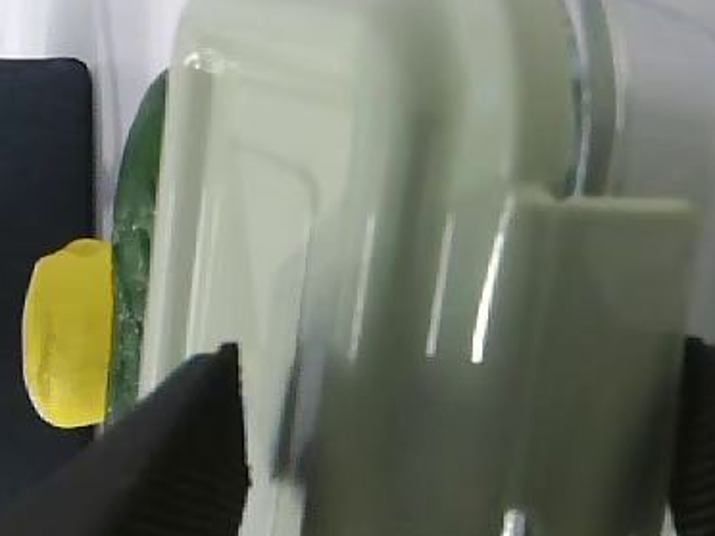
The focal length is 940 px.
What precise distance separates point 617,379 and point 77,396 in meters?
0.283

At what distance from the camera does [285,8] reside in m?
0.117

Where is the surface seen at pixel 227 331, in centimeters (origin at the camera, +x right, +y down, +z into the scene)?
(-1.8, 0.9, 13.6)

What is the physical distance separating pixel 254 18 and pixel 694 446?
0.252 ft

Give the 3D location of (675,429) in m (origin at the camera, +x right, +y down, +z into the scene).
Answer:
(0.038, 0.020, 0.113)

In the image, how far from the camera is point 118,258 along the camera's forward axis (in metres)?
0.267

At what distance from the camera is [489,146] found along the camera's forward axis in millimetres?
93

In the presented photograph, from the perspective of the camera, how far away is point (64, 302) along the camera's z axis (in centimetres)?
34.8

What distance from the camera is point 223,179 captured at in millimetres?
136

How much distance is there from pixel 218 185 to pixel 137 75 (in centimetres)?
26.6

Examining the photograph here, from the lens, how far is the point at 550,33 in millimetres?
95

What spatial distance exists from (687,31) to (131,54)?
301mm

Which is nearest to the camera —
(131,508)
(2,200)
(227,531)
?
(131,508)

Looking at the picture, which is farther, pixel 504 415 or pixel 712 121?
pixel 712 121

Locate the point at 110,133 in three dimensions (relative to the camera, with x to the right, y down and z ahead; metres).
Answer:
(-0.106, -0.059, 0.420)

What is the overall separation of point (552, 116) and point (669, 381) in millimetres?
35

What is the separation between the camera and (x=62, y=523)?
0.273ft

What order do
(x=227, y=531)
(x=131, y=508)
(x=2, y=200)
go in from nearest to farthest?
(x=131, y=508)
(x=227, y=531)
(x=2, y=200)

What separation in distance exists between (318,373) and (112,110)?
0.332 m

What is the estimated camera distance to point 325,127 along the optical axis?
0.359 ft

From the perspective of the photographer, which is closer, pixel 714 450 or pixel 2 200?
pixel 714 450

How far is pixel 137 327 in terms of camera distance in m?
0.259

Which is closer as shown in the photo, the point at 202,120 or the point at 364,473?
the point at 364,473
